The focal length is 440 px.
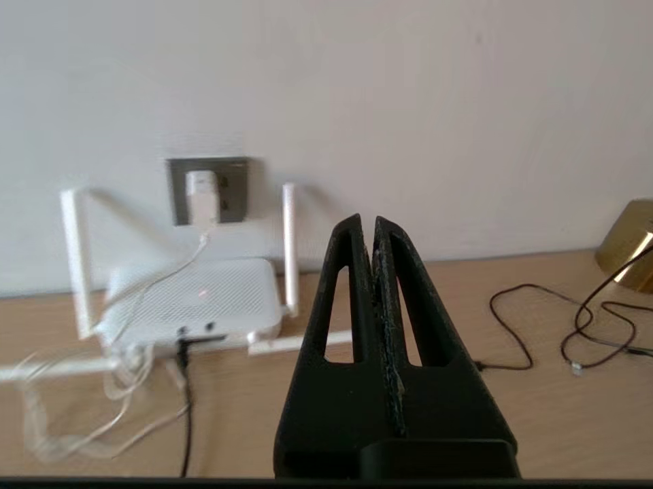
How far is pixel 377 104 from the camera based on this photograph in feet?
1.621

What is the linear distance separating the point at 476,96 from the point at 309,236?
10.66 inches

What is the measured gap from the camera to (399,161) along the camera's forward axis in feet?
1.805

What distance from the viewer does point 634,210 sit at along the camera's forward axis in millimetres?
683

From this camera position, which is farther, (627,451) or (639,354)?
(639,354)

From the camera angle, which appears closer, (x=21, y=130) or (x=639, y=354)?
(x=21, y=130)

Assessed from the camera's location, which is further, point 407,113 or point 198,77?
point 407,113

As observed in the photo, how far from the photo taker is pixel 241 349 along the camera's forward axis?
0.525 m

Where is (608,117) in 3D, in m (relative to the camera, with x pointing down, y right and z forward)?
(-0.171, 0.380, 0.584)

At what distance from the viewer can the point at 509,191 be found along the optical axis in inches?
24.68

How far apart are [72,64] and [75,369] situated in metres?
0.317

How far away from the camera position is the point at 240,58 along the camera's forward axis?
42.8 centimetres

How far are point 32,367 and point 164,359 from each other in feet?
0.459

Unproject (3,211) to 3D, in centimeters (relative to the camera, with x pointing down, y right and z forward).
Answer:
(-3.6, -35.1, 46.9)

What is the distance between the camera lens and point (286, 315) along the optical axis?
560 millimetres

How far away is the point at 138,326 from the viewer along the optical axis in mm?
497

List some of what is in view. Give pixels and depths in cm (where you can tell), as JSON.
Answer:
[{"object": "black ethernet cable", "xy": [187, 408]}, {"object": "white adapter", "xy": [201, 197], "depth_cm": 47.1}, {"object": "router", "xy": [192, 299], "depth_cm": 53.3}, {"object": "dark grey wall socket", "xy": [233, 189], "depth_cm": 51.5}]

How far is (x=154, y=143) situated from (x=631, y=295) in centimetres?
72.8
